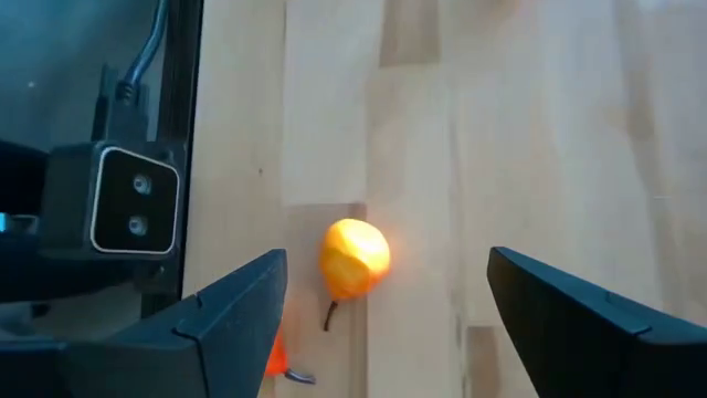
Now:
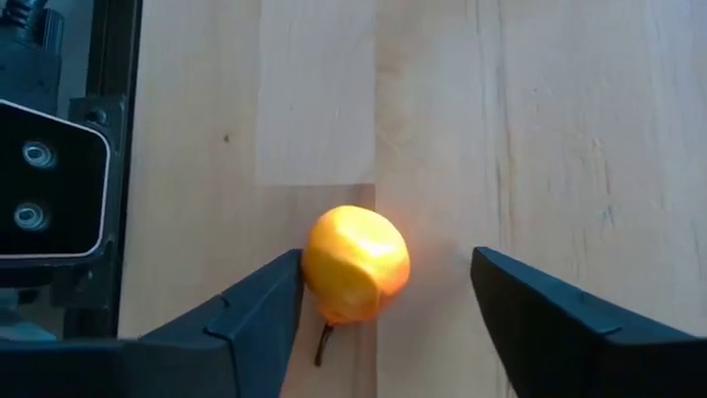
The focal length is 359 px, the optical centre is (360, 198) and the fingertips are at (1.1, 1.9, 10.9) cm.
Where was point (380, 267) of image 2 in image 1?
[371, 260]
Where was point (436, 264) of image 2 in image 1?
[410, 257]
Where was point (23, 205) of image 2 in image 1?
[133, 217]
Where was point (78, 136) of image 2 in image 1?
[165, 172]
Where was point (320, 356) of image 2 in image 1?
[328, 324]
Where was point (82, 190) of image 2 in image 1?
[163, 208]
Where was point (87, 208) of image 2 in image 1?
[166, 220]
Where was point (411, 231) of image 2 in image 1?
[392, 235]
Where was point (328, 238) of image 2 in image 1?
[336, 240]
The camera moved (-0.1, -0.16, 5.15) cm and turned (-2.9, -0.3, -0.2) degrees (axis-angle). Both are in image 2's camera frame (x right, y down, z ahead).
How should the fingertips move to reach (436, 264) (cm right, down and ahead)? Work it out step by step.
Match in image 1: (410, 257)
Lens distortion: small
Without the rotation = (410, 257) rotated by (2.9, 0.3, 0.2) degrees = (411, 239)
Shift in x = 411 - 436 = -25 px
Pixels from centre = 411 - 360 = 51 px
Depth = (focal length * move right - pixels from centre * move ahead) / shift = (359 * (-0.1) - 51 * 5.15) / (-25) = (-35.9 - 262.65) / (-25) = -298.55 / (-25) = 11.9 cm
Right of the camera = (x - centre x) * depth / focal length = (436 - 360) * 11.9 / 359 = 2.5 cm
Down from the camera = (y - centre y) * depth / focal length = (264 - 198) * 11.9 / 359 = 2.2 cm
Offset = (right, down, depth) - fingertips = (2.5, 2.2, 11.9) - (1.1, 1.9, 10.9) = (1.4, 0.3, 1.0) cm
Between the fingers? maybe
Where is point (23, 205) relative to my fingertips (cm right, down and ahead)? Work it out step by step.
Match in image 1: (133, 217)
Lens distortion: small
Without the rotation = (133, 217) rotated by (2.9, 0.3, 0.2) degrees = (136, 198)
Shift in x = 136 - 23 = 113 px
Pixels from centre = 136 - 360 = -224 px
Depth = (focal length * move right - pixels from centre * move ahead) / shift = (359 * (-0.1) - (-224) * 5.15) / 113 = (-35.9 - (-1153.6)) / 113 = 1117.7 / 113 = 9.9 cm
Right of the camera: about -9.5 cm
Down from the camera: about 0.2 cm
Offset = (right, down, depth) - fingertips = (-9.5, 0.2, 9.9) - (1.1, 1.9, 10.9) = (-10.6, -1.7, -1.0) cm
Between the fingers? no
